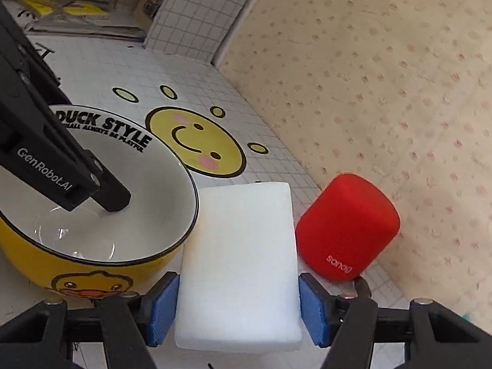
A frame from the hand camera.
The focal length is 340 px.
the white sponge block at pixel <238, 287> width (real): 49 millimeters
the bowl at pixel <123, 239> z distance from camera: 195 millimeters
